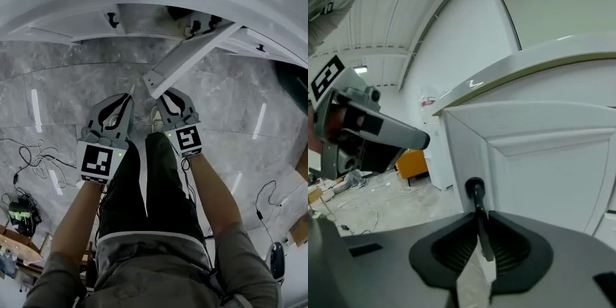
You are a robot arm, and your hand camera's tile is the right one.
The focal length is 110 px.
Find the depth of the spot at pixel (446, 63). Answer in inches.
About 47.5 inches
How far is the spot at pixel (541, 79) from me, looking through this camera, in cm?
About 16.8 centimeters
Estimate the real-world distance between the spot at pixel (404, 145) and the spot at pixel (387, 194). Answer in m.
About 2.040 meters
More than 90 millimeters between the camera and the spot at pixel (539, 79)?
Yes
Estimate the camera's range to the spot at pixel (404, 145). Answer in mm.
About 130 millimeters
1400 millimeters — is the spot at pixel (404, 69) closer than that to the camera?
No
